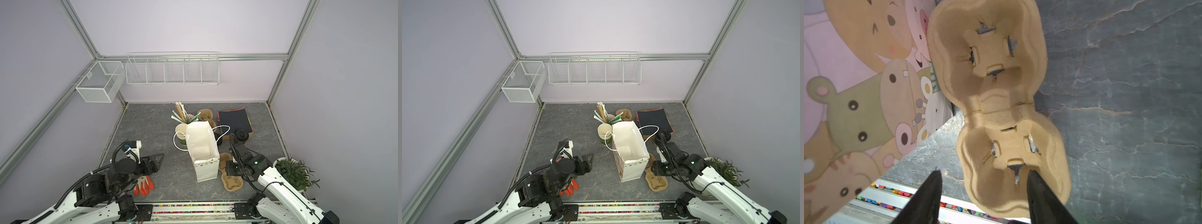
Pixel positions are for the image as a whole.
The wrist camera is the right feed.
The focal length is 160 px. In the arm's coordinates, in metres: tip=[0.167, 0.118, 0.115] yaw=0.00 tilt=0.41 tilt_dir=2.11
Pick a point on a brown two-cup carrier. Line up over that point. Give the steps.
Brown two-cup carrier: pixel (1000, 97)
Where the gripper would land: (1002, 122)
Gap right in the picture: about 0.002 m
Gap up in the picture: about 0.035 m
Picture right, in the arm's axes = (cos(yaw), sin(yaw)) = (cos(0.00), sin(0.00)) = (1.000, 0.000)
Picture up, in the arm's axes = (-sin(yaw), cos(yaw)) = (0.000, 1.000)
Move = gap right * picture right + gap up * picture up = 0.002 * (1.000, 0.000) + 0.035 * (0.000, 1.000) = (0.002, 0.035) m
Goal = tip + move = (0.167, 0.118) + (0.002, 0.035) = (0.169, 0.153) m
Length of the move = sqrt(0.002^2 + 0.035^2) = 0.035 m
Lined up to begin with (within 0.02 m)? 0.035 >= 0.02, so no
